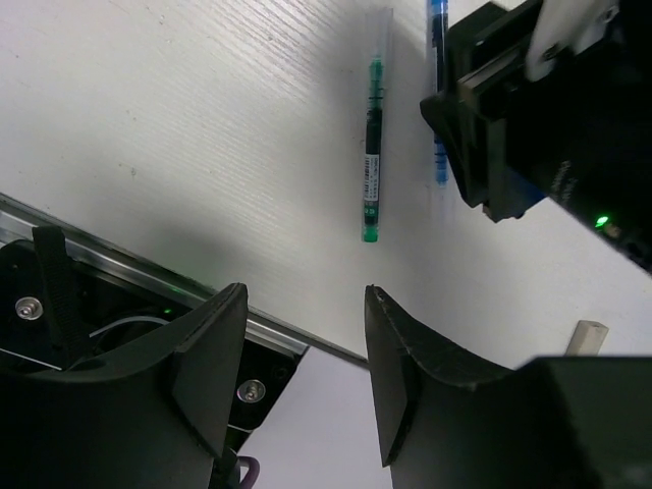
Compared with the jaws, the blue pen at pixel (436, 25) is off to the right.
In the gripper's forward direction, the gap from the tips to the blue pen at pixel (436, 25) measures 17.3 cm.
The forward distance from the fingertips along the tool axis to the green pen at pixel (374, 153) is 12.4 cm.
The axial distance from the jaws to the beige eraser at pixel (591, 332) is 7.5 cm.
